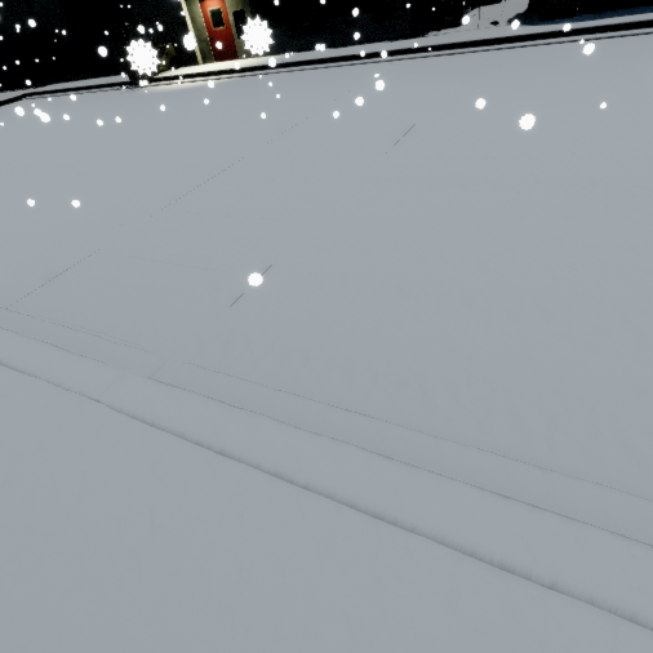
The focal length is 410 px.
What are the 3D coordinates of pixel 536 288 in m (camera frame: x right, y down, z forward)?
(1.96, -0.35, 3.93)

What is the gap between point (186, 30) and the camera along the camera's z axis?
20.2 metres

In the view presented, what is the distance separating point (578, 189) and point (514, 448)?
4.15m

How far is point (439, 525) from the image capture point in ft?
6.75

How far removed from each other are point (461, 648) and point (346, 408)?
1.67 metres

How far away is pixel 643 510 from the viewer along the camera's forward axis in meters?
2.18

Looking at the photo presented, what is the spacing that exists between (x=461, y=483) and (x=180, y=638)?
1.59 m

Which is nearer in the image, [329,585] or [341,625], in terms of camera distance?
[341,625]

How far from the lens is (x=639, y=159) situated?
18.9ft

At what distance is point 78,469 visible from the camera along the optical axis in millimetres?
2709

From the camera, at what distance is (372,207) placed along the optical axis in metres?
5.84

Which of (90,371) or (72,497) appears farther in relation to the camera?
(90,371)

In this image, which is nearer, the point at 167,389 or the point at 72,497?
the point at 72,497

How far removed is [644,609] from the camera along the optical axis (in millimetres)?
1672

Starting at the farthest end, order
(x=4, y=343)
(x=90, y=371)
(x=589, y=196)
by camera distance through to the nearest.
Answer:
(x=589, y=196) → (x=4, y=343) → (x=90, y=371)

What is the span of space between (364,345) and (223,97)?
14048 mm

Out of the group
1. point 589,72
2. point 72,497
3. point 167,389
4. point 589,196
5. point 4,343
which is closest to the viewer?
point 72,497

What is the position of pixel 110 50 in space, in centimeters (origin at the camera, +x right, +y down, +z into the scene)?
(-1193, -1511, 2350)

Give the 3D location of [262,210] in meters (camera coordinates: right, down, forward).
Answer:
(-0.97, -1.73, 6.36)

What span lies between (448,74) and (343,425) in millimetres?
12063

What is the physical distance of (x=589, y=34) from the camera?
12.5 m

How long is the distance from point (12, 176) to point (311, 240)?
9.82 meters

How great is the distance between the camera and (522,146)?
6.77 meters
